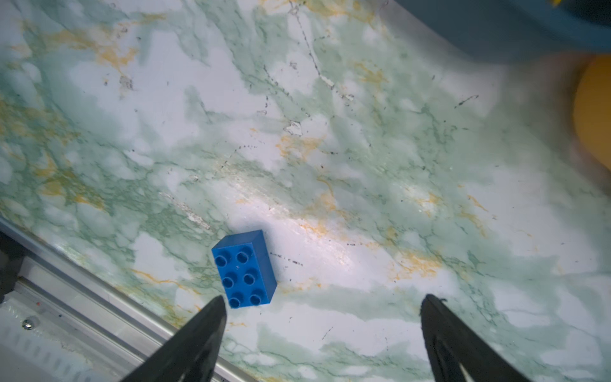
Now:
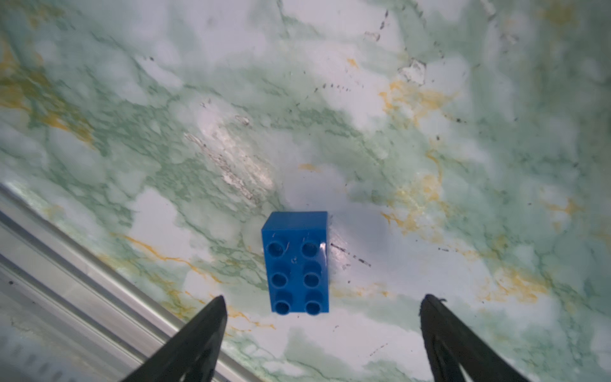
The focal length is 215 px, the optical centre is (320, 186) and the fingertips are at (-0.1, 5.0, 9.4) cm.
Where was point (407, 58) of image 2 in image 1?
[287, 121]
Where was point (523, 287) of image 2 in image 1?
[422, 265]
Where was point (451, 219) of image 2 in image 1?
[349, 221]
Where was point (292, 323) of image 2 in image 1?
[257, 319]
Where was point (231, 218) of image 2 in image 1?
[198, 245]
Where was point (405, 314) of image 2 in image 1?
[339, 300]
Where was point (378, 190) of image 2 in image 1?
[293, 209]
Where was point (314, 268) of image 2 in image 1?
[250, 271]
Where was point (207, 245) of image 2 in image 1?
[186, 267]
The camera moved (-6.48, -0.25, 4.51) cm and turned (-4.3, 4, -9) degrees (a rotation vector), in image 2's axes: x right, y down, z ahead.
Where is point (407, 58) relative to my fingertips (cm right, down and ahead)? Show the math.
Same point in image 1: (287, 121)
Lens distortion: small
Corrected for the turn = (287, 121) rotated by (4.3, -4, 9) degrees = (283, 96)
Disparity in x = 283 - 407 = -124 px
Pixels from centre = 283 - 320 = -37 px
Depth = (focal length · move right - pixels from centre · move ahead) / disparity = (215 · (-6.48) - (-37) · 4.51) / (-124) = (-1393.2 - (-166.87)) / (-124) = -1226.33 / (-124) = 9.9 cm
Right of the camera ≈ 4.0 cm
Down from the camera ≈ -5.5 cm
Offset = (right, down, depth) - fingertips = (4.0, -5.5, 9.9) - (-0.1, 5.0, 9.4) = (4.1, -10.5, 0.5) cm
If I closed now, would that point be between the fingertips? no
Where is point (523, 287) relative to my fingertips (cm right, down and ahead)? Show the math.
Same point in image 1: (422, 265)
Lens distortion: small
Corrected for the turn = (422, 265) rotated by (4.3, -4, 9) degrees = (390, 258)
Disparity in x = 390 - 523 = -133 px
Pixels from centre = 390 - 320 = 70 px
Depth = (focal length · move right - pixels from centre · move ahead) / disparity = (215 · (-6.48) - 70 · 4.51) / (-133) = (-1393.2 - 315.7) / (-133) = -1708.9 / (-133) = 12.8 cm
Right of the camera ≈ 12.1 cm
Down from the camera ≈ 5.7 cm
Offset = (right, down, depth) - fingertips = (12.1, 5.7, 12.8) - (-0.1, 5.0, 9.4) = (12.2, 0.7, 3.4) cm
If I closed now, would that point be between the fingertips? no
